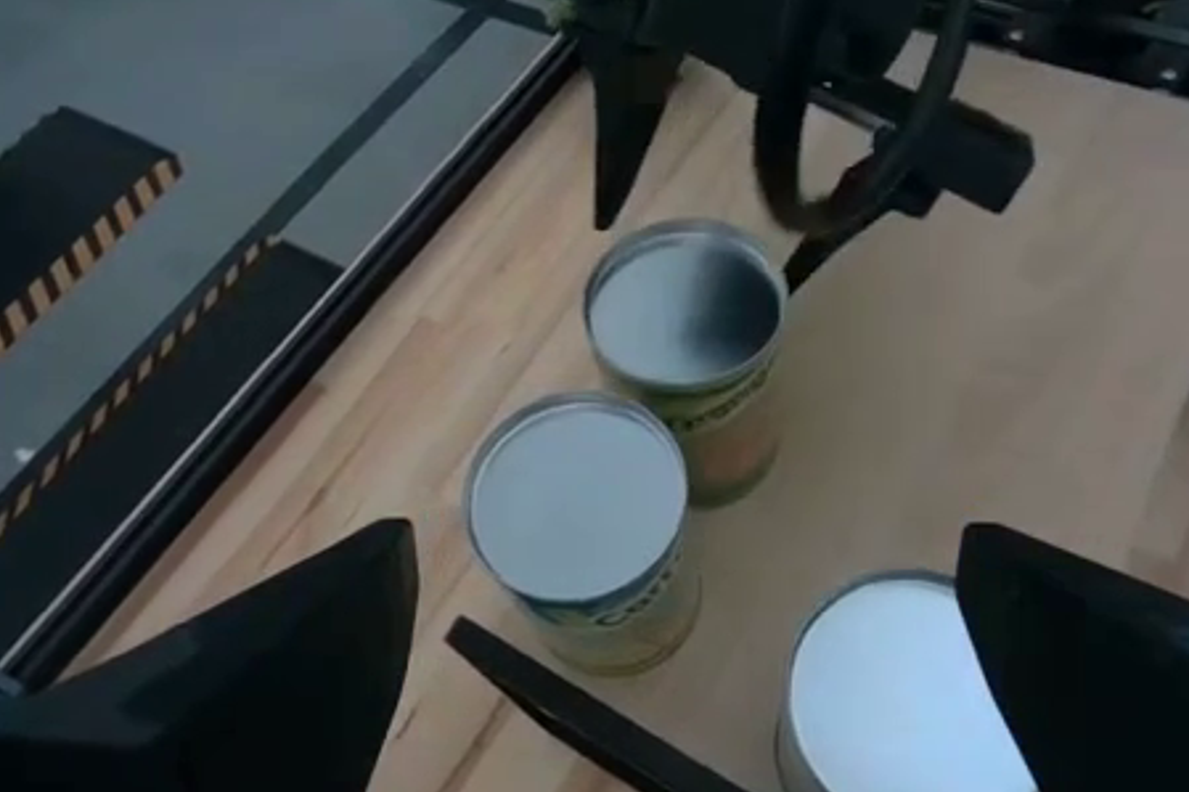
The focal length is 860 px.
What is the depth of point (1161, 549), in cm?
46.3
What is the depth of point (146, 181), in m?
1.950
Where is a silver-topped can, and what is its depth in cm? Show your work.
Location: (687, 287)
Endpoints: (637, 399), (785, 296)
Size in pixels = sqrt((785 - 637)**2 + (399 - 296)**2) = 180 px
Actual size ~ 5.9 cm
Depth = focal length * actual size / size in pixels = 860 * 5.9 / 180 = 28.2 cm
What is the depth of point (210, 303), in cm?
175.1
